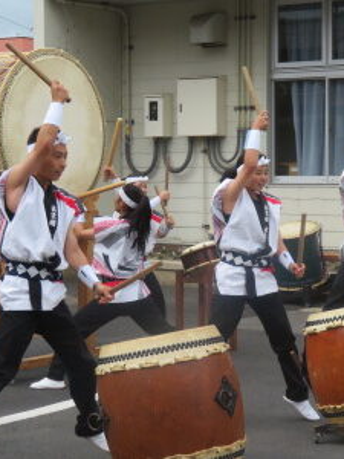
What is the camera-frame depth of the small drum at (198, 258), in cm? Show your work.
Edge pixels: (180, 262), (217, 249)
Real size parallel to the image plane ≈ 33.4 cm
Apparent size = √((217 - 180)² + (262 - 249)²) = 39 px
Focal length ≈ 1260 px
Distance from the camera = focal length × real size / apparent size = 1260 × 33.4 / 39 = 1079.1 cm
